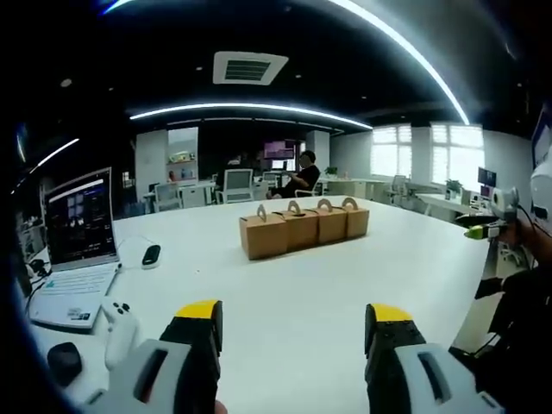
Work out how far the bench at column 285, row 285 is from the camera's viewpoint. 32.4 centimetres
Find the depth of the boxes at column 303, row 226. 46.7 centimetres
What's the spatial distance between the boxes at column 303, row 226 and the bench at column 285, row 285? 18.3 centimetres
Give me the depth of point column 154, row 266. 34.5 centimetres
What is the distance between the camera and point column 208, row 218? 76.7 centimetres
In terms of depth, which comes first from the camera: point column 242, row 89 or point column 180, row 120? point column 242, row 89
